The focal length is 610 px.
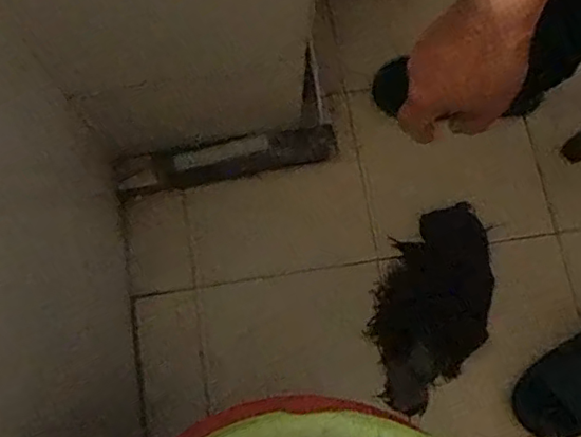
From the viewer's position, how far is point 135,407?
947 millimetres

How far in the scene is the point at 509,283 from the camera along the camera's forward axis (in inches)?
40.73

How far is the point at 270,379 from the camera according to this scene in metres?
0.974

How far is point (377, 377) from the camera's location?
0.975 metres

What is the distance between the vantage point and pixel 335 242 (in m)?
1.044

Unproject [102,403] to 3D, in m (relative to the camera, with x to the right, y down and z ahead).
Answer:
(-0.285, 0.281, 0.932)

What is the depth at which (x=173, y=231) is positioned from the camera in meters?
1.018

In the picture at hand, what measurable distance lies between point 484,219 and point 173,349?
0.563 m

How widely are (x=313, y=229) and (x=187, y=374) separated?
1.034 ft

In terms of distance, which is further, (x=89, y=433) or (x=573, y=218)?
(x=573, y=218)

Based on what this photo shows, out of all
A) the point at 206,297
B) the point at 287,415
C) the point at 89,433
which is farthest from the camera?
the point at 206,297

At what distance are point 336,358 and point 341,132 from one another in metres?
0.387

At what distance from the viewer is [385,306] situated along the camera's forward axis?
1013mm

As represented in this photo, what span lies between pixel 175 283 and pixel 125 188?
17.4cm

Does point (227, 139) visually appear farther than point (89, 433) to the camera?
Yes

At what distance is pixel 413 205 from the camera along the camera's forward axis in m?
1.048

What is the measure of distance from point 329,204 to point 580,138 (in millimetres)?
427

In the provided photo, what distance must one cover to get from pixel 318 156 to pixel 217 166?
17.7 centimetres

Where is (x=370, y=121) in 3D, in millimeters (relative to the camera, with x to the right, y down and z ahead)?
(141, -171, 1079)

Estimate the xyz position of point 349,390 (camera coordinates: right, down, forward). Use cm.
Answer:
(9.3, 27.2, 97.1)

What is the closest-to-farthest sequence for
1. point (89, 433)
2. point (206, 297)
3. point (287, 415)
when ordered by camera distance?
point (287, 415)
point (89, 433)
point (206, 297)

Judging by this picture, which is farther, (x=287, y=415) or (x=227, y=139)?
(x=227, y=139)

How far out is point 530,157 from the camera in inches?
41.66
